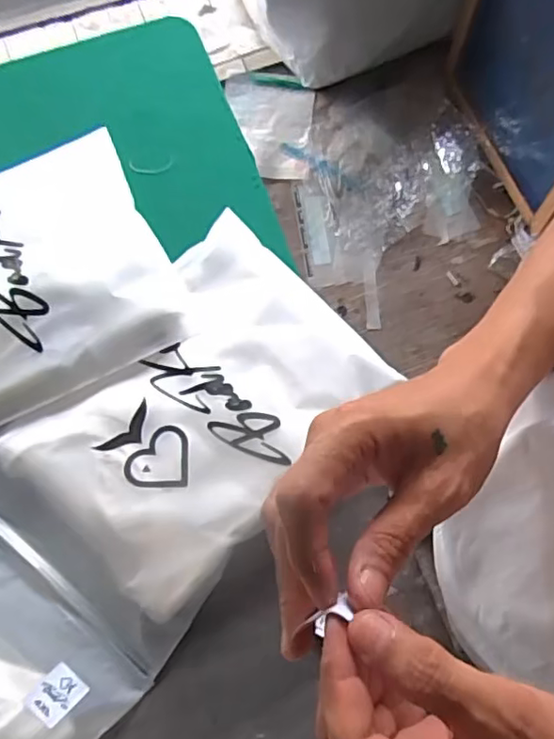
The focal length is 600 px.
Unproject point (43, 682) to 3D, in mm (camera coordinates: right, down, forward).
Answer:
(-188, 264, 508)

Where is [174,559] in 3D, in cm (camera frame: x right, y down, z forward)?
(-8.3, 16.7, 51.9)

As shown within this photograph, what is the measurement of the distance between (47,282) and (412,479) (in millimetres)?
464

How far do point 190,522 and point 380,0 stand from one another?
4.819 feet

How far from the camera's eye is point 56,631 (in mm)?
530

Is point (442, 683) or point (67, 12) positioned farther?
point (67, 12)

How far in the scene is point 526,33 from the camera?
143.9cm

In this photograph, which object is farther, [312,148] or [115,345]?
[312,148]

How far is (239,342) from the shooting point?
1.899ft

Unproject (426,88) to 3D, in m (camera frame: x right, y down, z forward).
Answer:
(0.418, -0.737, 1.647)

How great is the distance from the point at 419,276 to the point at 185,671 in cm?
114.0

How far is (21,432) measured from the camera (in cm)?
58.3

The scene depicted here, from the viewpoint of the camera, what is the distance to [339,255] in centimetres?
148.6

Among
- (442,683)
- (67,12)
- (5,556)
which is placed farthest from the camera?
(67,12)

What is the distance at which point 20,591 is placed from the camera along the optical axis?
0.547m

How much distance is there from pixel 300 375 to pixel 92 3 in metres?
0.552

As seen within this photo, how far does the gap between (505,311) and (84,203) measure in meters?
0.473

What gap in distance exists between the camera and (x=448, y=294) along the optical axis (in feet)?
4.718

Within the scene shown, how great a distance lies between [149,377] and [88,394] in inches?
2.20

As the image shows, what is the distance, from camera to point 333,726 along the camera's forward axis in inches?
7.95

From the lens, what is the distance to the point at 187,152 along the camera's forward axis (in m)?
0.722

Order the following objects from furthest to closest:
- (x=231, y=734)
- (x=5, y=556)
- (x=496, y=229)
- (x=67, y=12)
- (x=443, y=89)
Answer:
(x=443, y=89), (x=496, y=229), (x=67, y=12), (x=5, y=556), (x=231, y=734)

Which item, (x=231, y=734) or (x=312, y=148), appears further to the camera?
(x=312, y=148)
